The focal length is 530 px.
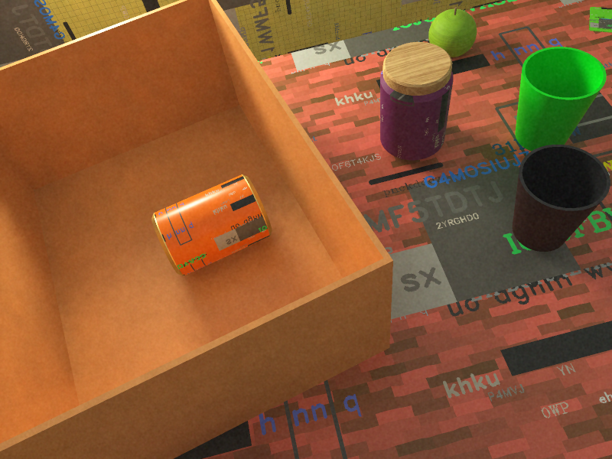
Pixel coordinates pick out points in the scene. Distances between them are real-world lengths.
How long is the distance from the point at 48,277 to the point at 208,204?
211mm

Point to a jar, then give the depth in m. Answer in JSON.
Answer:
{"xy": [415, 99], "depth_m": 0.554}

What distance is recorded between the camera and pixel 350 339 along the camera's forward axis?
450mm

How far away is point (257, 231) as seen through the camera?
0.551 metres

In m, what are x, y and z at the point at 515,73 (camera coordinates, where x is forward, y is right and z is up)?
(0.699, 0.279, 0.206)

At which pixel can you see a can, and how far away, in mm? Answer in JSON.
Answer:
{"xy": [212, 225], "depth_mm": 533}

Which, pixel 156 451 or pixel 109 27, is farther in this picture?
pixel 109 27

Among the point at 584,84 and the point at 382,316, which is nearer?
the point at 382,316

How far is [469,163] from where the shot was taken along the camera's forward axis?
626mm

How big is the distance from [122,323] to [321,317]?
0.268 meters

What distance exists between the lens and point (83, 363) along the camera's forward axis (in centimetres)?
53.8

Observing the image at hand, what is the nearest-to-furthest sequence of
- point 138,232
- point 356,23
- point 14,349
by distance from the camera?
point 14,349 < point 138,232 < point 356,23

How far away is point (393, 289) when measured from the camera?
54.7cm

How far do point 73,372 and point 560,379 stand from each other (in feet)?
1.542

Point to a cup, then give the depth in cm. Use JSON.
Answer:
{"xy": [557, 187], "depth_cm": 54.6}

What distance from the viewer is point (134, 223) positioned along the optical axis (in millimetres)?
631

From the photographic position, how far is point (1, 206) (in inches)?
21.62

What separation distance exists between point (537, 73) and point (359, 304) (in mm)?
378

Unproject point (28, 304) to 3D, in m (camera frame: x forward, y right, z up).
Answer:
(0.505, -0.266, -0.072)

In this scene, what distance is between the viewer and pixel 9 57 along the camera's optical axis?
88.1cm
